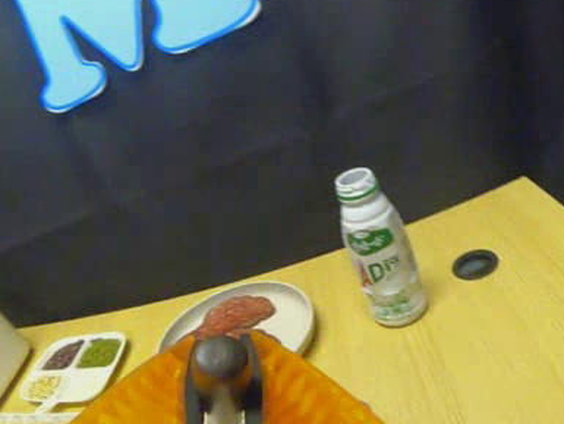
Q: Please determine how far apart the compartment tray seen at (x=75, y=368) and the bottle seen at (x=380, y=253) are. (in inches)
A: 18.0 inches
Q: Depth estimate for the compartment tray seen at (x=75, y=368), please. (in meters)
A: 0.601 meters
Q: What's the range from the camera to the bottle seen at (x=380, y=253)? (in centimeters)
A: 44.6 centimeters
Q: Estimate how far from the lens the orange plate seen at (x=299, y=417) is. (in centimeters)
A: 10.4 centimeters
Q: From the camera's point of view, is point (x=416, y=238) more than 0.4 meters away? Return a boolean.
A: true
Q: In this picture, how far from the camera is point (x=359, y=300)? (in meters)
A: 0.574 meters
